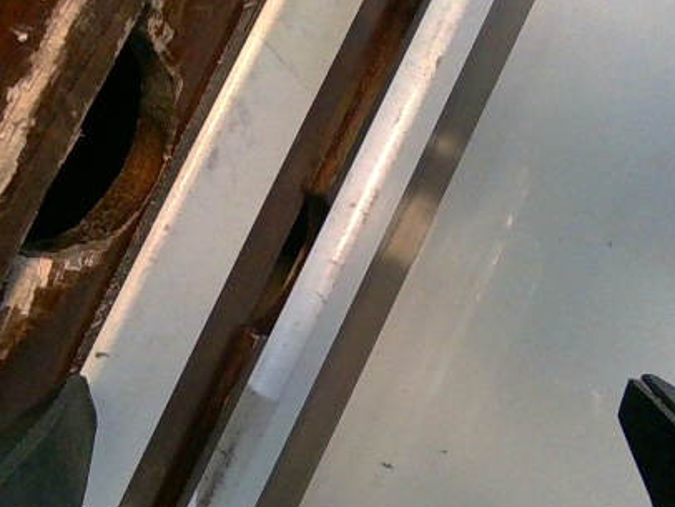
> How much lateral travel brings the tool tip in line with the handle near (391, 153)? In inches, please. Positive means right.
0.3
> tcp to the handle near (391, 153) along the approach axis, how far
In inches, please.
1.3
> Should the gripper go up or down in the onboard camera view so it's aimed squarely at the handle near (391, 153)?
up
